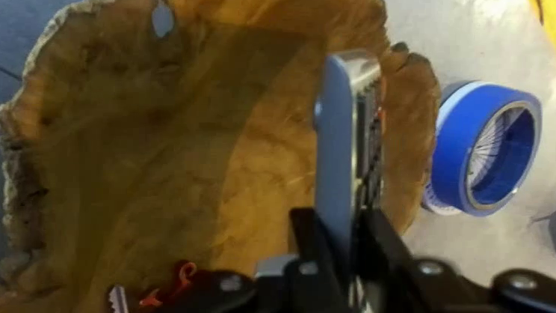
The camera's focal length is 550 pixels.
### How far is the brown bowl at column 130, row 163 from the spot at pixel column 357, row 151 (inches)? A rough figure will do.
Around 5 inches.

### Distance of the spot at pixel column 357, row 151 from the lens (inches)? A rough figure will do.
6 inches or so.

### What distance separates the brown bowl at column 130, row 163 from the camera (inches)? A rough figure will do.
9 inches from the camera.

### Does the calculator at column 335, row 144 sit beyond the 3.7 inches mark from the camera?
Yes

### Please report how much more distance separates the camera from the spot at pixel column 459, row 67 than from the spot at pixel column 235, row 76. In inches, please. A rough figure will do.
Approximately 5 inches.

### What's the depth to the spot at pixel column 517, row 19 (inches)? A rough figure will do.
16 inches from the camera.

